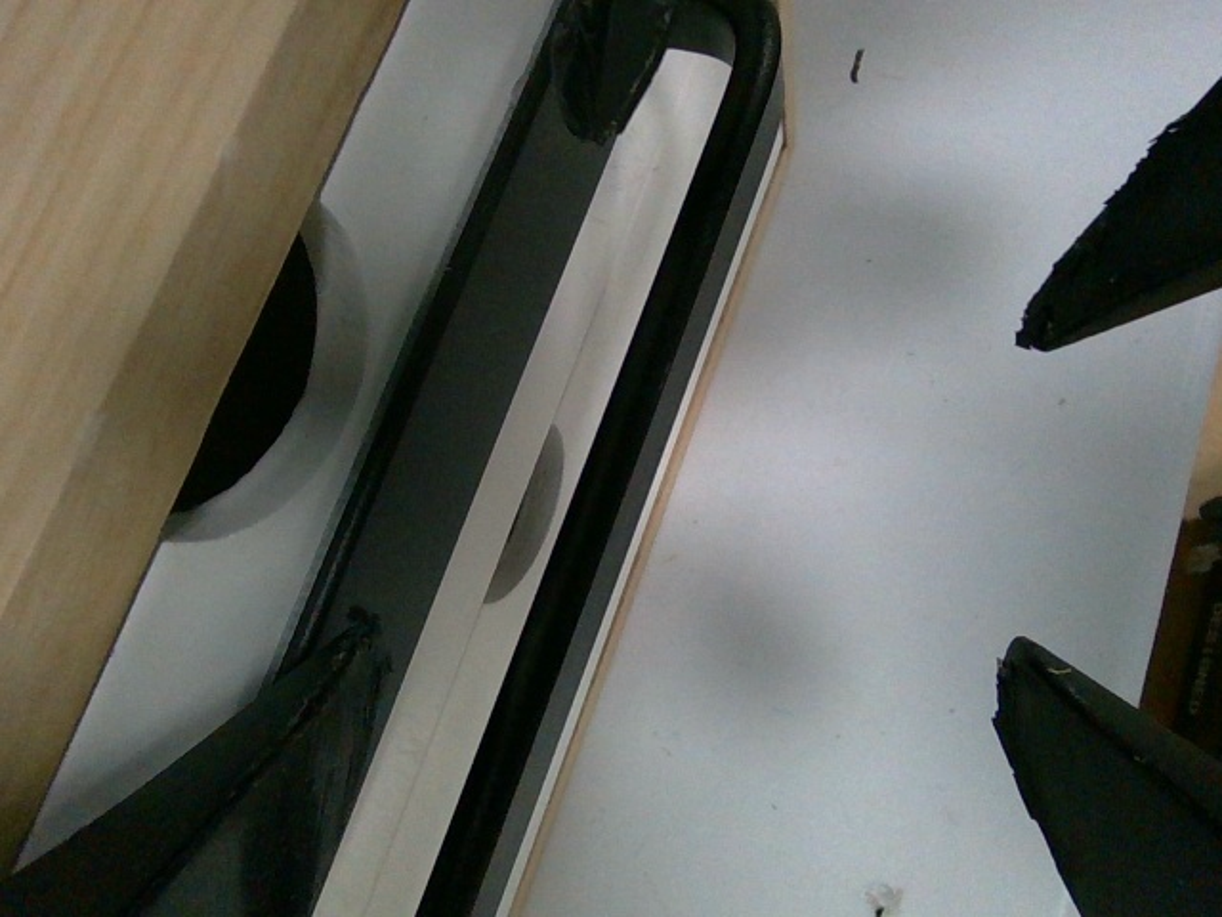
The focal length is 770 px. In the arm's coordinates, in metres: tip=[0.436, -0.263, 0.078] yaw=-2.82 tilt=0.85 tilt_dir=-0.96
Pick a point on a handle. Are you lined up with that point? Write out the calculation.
Handle: at (615, 480)
Spot straight below the gripper: (774, 665)
Gap right in the picture ~ -0.013 m
Gap up in the picture ~ 0.025 m
Picture right, in the arm's axes = (cos(yaw), sin(yaw)) = (cos(-2.82), sin(-2.82)) = (-0.949, -0.316)
Picture up, in the arm's axes = (-sin(yaw), cos(yaw)) = (0.316, -0.949)
Move = gap right * picture right + gap up * picture up = -0.013 * (-0.949, -0.316) + 0.025 * (0.316, -0.949) = (0.020, -0.020) m
Target = tip + move = (0.436, -0.263) + (0.020, -0.020) = (0.456, -0.283) m
Length of the move = sqrt(0.020**2 + (-0.020)**2) = 0.028 m
Lined up (within 0.02 m)? 0.028 >= 0.02, so no
